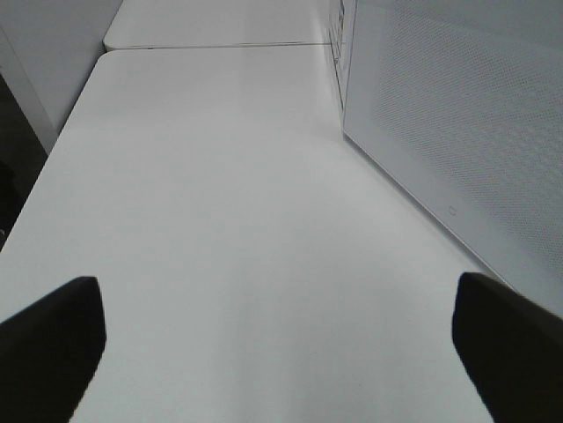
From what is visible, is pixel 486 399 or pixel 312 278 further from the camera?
pixel 312 278

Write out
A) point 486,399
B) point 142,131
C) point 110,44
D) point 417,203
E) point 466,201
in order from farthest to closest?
point 110,44
point 142,131
point 417,203
point 466,201
point 486,399

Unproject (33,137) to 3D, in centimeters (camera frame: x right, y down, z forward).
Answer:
(-31.6, -7.1, 56.3)

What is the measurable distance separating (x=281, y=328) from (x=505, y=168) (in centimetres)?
20.8

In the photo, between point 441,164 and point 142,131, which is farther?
point 142,131

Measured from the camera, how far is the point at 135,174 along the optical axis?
0.49 m

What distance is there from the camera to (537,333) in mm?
88

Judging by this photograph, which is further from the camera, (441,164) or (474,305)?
(441,164)

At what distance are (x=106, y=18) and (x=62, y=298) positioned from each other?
0.73 meters

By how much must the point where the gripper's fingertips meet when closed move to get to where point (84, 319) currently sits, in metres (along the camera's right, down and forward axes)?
(-0.048, -0.001, -0.013)

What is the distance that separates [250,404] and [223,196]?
210mm

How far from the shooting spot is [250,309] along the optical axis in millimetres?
364

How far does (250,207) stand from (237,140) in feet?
0.36

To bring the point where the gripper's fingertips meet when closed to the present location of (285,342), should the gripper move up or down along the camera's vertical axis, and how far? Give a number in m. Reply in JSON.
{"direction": "down", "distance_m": 0.086}

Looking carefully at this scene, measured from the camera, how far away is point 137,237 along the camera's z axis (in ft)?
1.39

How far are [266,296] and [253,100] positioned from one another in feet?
0.95

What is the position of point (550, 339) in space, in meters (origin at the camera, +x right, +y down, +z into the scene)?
(0.052, 0.028, 0.085)

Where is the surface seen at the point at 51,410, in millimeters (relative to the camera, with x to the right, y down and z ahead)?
(-49, 47, 95)

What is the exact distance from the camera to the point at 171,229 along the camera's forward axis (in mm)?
428

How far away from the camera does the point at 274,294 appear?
1.224 feet

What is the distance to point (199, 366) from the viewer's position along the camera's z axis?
13.10 inches

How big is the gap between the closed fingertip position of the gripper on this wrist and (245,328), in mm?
246

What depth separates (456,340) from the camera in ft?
0.40

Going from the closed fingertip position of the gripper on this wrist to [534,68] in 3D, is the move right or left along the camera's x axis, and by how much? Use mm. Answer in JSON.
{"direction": "right", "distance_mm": 153}

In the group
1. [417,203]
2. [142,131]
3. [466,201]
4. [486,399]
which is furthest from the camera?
[142,131]

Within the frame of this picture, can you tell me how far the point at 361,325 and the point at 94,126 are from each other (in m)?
0.41

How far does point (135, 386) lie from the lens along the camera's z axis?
0.32 m
